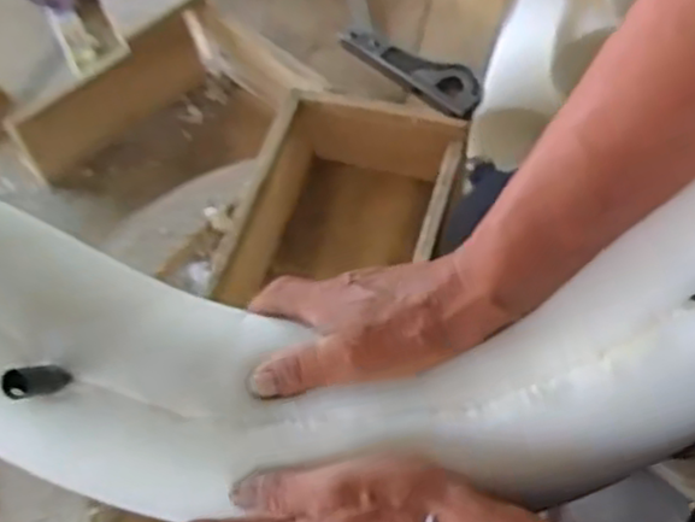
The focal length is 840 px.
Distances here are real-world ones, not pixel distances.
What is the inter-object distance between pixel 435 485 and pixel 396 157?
37.8 cm

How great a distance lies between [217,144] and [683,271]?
51.4 cm

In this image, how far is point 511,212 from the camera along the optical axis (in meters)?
0.417

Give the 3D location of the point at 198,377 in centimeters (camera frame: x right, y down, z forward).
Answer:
(-8.1, 6.5, 46.8)

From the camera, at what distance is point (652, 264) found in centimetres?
40.7

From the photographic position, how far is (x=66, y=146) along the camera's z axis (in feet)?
2.522

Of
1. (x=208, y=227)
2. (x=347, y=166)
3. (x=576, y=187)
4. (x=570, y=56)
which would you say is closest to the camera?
(x=576, y=187)

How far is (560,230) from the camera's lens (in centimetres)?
41.2

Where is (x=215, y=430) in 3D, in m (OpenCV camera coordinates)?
(-0.070, 0.093, 0.455)

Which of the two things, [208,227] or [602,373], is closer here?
[602,373]

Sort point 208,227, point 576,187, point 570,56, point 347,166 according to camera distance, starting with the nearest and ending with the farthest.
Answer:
point 576,187 < point 208,227 < point 347,166 < point 570,56

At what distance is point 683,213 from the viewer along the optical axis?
40.7cm

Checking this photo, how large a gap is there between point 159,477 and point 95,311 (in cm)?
10.1

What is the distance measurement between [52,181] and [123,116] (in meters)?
0.084

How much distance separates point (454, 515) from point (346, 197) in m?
0.395

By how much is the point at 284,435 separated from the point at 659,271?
0.704 feet

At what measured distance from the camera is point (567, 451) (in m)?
0.424

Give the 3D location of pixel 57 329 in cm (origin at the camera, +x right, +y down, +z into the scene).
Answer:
(-15.8, 4.0, 48.1)

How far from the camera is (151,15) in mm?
762

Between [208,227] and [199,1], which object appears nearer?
[208,227]

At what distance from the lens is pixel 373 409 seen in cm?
44.6

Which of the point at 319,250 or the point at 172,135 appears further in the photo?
the point at 172,135

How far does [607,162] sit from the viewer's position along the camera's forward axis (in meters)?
0.393
